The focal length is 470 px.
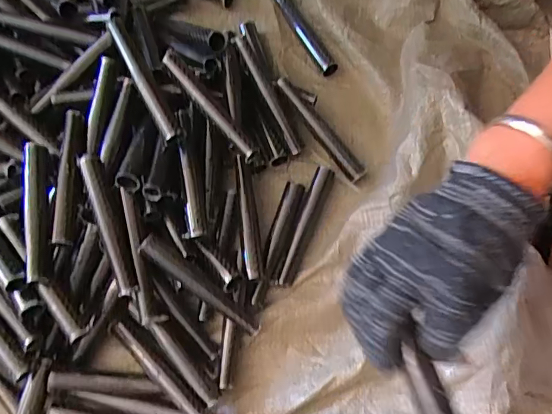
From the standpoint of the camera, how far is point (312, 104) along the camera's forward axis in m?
0.575

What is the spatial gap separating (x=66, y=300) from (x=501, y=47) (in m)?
0.568

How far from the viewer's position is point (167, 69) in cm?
53.6

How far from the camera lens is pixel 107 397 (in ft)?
1.619

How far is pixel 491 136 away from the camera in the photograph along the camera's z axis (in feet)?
1.000

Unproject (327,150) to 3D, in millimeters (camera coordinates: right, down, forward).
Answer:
(62, -67, 563)

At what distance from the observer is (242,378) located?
1.648ft

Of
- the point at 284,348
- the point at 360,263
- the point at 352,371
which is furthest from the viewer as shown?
the point at 284,348

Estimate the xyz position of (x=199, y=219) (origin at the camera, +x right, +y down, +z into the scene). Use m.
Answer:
(-0.079, 0.014, 0.497)

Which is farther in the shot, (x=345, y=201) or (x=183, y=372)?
(x=345, y=201)

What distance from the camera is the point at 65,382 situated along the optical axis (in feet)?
1.581

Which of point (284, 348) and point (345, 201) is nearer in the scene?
point (284, 348)

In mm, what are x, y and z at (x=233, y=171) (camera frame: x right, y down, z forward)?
(-50, -42, 565)

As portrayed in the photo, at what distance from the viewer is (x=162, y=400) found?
1.600ft

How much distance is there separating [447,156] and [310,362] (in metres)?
0.266

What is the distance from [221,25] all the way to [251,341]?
0.414m

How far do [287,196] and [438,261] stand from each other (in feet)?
0.988

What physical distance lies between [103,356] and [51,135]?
255 millimetres

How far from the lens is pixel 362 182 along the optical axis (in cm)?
55.9

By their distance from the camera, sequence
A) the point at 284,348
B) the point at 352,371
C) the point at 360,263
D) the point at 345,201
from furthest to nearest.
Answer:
the point at 345,201, the point at 284,348, the point at 352,371, the point at 360,263

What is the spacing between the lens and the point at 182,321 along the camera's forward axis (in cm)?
50.8

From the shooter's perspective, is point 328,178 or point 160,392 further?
point 328,178

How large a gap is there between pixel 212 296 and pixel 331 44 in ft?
1.174
